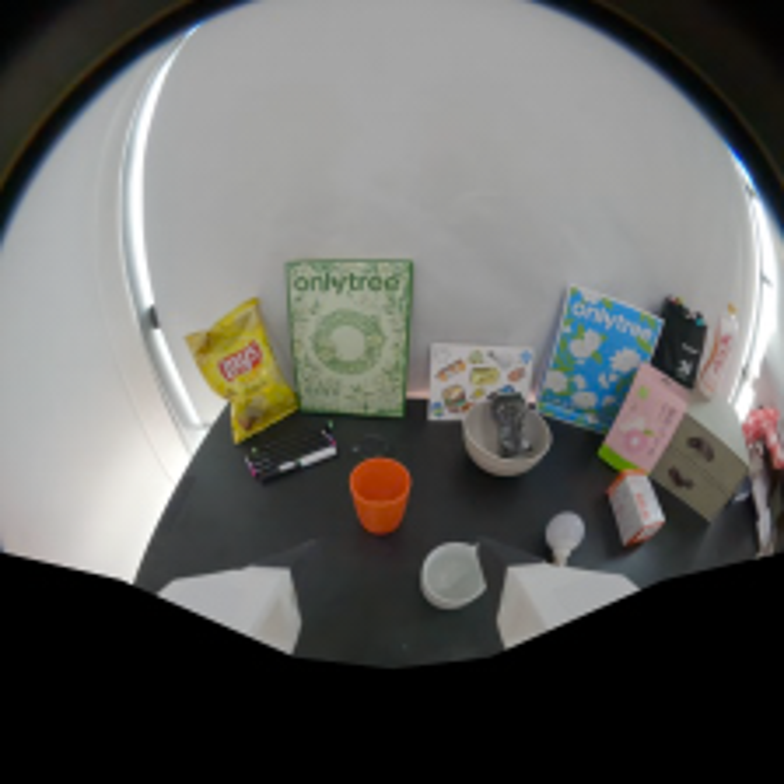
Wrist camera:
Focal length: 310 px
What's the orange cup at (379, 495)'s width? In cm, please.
Just about 7.2 centimeters.
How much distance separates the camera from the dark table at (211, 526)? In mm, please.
Looks like 369 millimeters.
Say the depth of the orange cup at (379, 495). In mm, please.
The orange cup at (379, 495) sits about 414 millimeters away.
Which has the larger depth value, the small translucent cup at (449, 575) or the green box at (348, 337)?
It's the green box.
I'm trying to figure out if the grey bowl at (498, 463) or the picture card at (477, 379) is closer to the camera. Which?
It's the grey bowl.
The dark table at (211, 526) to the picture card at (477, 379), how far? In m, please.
It's about 0.525 meters.
